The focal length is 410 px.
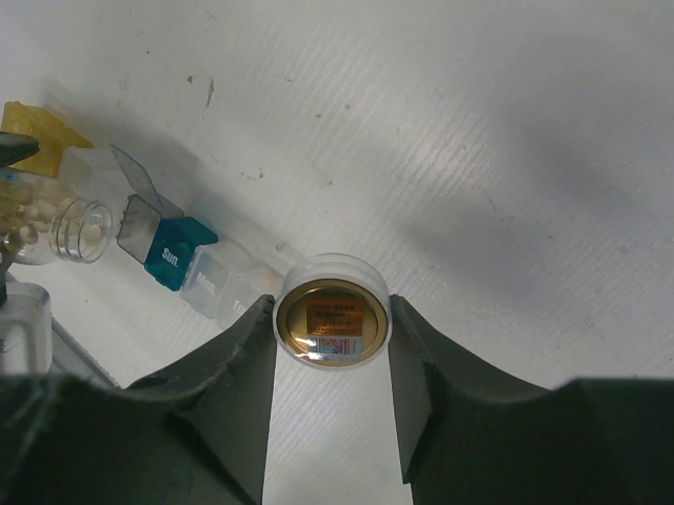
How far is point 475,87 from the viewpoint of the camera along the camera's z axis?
18.6 centimetres

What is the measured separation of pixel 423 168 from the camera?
20.1cm

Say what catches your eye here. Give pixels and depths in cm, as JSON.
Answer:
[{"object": "round bottle cap", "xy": [332, 305], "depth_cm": 13.2}]

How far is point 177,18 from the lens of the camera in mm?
234

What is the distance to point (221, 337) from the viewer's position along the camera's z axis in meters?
0.102

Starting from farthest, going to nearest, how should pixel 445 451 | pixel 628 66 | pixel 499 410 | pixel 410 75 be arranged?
1. pixel 410 75
2. pixel 628 66
3. pixel 445 451
4. pixel 499 410

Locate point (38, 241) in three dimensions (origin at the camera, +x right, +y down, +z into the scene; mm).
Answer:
(-156, -7, 211)

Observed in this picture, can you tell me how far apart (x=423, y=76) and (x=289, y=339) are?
0.453 ft

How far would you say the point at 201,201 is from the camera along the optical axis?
254mm

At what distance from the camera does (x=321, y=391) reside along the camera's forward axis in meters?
0.250

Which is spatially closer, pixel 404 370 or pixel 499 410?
pixel 499 410

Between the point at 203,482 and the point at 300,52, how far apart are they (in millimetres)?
203

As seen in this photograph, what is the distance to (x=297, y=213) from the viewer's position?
0.232 m

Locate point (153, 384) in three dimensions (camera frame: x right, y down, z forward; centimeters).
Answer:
(-3.2, 2.2, 7.1)

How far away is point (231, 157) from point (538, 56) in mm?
165

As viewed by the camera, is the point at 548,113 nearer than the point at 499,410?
No

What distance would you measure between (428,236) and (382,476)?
15.0 centimetres

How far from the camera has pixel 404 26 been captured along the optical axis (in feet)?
0.627
